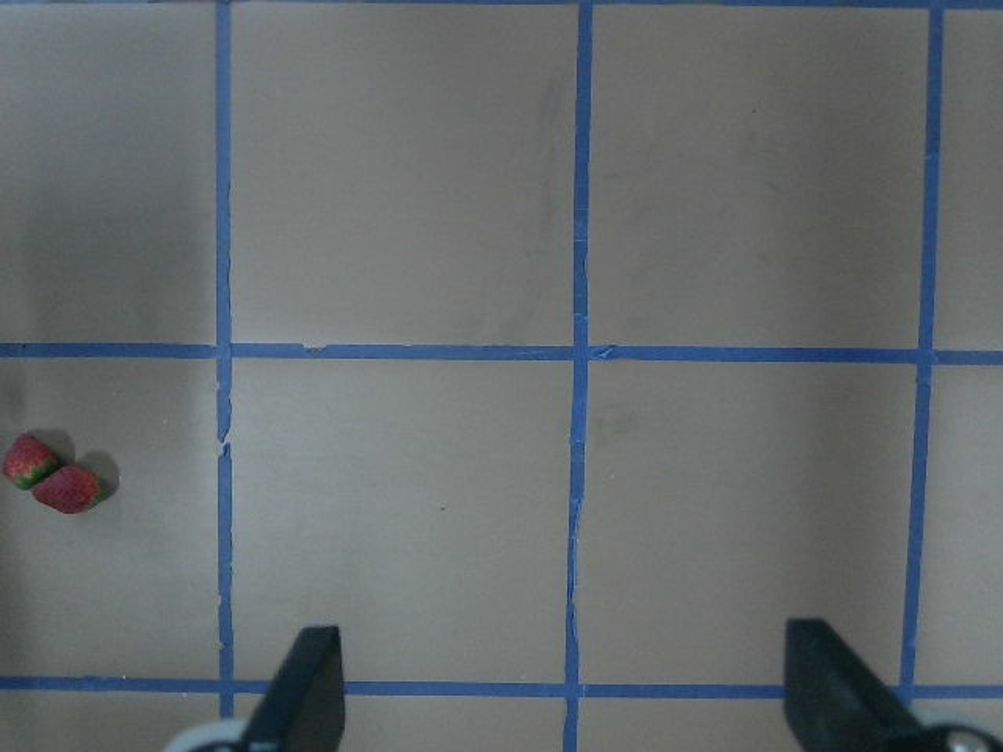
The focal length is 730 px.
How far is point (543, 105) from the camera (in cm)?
48.9
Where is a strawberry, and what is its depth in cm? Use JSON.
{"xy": [28, 461], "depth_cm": 47.7}
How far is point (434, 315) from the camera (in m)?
0.50
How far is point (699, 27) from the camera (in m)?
0.48
